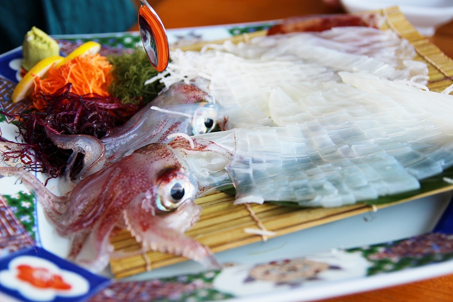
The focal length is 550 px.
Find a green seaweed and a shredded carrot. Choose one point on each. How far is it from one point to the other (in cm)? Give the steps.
Green seaweed: at (133, 78), depth: about 45.2 cm
Shredded carrot: at (78, 76), depth: about 44.2 cm
Gap across the image: about 4.2 cm
Depth gap = 45.2 - 44.2 = 1.0 cm
Distance = sqrt(gap across the image^2 + depth gap^2) = sqrt(4.2^2 + 1.0^2) = 4.3 cm
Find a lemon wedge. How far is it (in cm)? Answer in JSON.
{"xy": [31, 75], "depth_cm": 44.0}
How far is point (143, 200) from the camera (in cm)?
33.9
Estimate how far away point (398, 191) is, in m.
0.331
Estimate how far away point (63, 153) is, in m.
0.408
